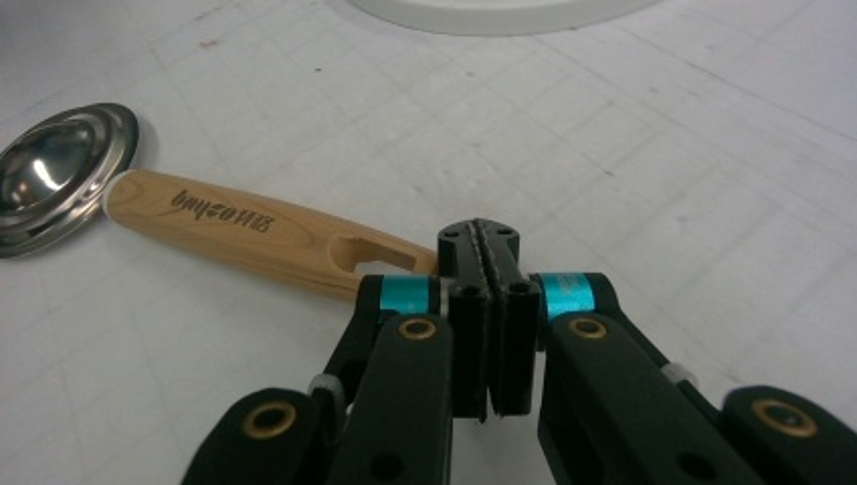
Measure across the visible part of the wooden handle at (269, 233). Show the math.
Physical span ≈ 2.2 cm
Edge pixels: (258, 273), (278, 201)
Span in the image = √((278 − 258)² + (273 − 201)²) = 75 px
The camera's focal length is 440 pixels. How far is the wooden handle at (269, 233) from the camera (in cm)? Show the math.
Depth = focal length × physical span ÷ span in the image = 440 × 2.2 ÷ 75 = 12.9 cm
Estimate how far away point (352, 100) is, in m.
0.172
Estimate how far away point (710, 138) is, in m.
0.136
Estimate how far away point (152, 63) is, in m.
0.207
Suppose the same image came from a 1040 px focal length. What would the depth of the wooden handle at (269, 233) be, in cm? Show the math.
Depth = focal length × physical span ÷ span in the image = 1040 × 2.2 ÷ 75 = 30.5 cm
